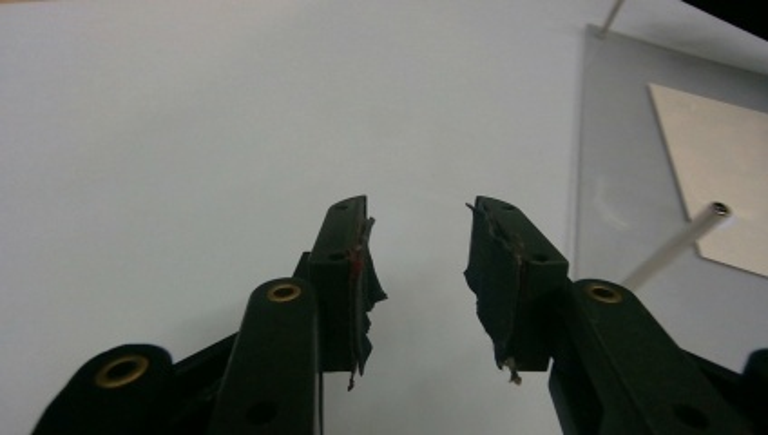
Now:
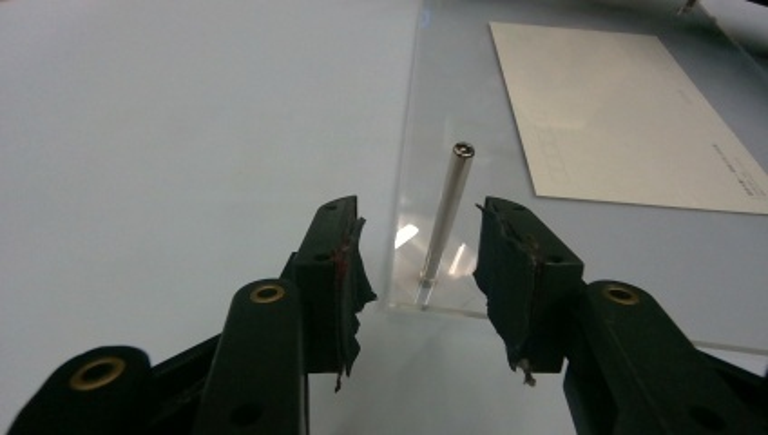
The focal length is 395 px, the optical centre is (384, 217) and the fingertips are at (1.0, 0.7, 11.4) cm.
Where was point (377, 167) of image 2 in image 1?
[552, 200]
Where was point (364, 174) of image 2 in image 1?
[541, 204]
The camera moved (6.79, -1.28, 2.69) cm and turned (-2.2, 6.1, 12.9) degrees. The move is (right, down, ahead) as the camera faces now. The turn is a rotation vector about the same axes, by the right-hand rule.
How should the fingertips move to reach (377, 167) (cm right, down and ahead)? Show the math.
Match in image 1: (552, 200)
Lens distortion: small
With the camera's turn undone = (552, 200) rotated by (2.2, -6.1, -12.9) degrees = (496, 155)
Disparity in x = 496 - 377 = 119 px
Pixels from centre = 496 - 384 = 112 px
Depth = (focal length * move right - pixels from centre * move ahead) / disparity = (395 * 6.79 - 112 * 2.69) / 119 = (2682.05 - 301.28) / 119 = 2380.77 / 119 = 20.0 cm
Right of the camera = (x - centre x) * depth / focal length = (377 - 384) * 20.0 / 395 = -0.4 cm
Down from the camera = (y - centre y) * depth / focal length = (167 - 217) * 20.0 / 395 = -2.5 cm
Offset = (right, down, depth) - fingertips = (-0.4, -2.5, 20.0) - (1.0, 0.7, 11.4) = (-1.4, -3.2, 8.6) cm
Between the fingers? no
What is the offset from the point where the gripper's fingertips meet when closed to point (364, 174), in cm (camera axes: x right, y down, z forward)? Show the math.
Match in image 1: (541, 204)
Lens distortion: small
With the camera's turn undone = (541, 204) rotated by (2.2, -6.1, -12.9) degrees = (487, 161)
Disparity in x = 487 - 364 = 123 px
Pixels from centre = 487 - 384 = 103 px
Depth = (focal length * move right - pixels from centre * move ahead) / disparity = (395 * 6.79 - 103 * 2.69) / 123 = (2682.05 - 277.07) / 123 = 2404.98 / 123 = 19.6 cm
Right of the camera = (x - centre x) * depth / focal length = (364 - 384) * 19.6 / 395 = -1.0 cm
Down from the camera = (y - centre y) * depth / focal length = (174 - 217) * 19.6 / 395 = -2.1 cm
Offset = (right, down, depth) - fingertips = (-1.0, -2.1, 19.6) - (1.0, 0.7, 11.4) = (-2.0, -2.8, 8.2) cm
Between the fingers? no
